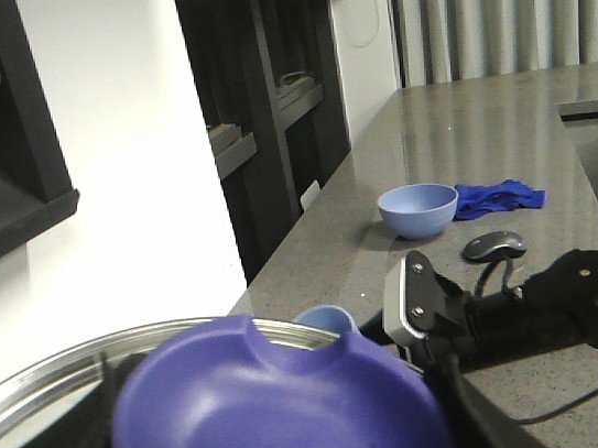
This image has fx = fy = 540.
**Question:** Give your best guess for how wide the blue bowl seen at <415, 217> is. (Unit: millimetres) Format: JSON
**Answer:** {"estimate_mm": 130}

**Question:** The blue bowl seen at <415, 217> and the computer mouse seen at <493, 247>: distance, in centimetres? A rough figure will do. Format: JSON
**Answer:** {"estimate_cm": 14}

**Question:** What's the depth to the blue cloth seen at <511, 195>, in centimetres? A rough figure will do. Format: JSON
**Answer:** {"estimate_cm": 104}

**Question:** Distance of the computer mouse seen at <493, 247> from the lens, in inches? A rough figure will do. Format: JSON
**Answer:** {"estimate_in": 34}

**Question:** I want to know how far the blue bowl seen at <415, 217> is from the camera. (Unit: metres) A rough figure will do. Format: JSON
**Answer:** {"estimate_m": 0.95}

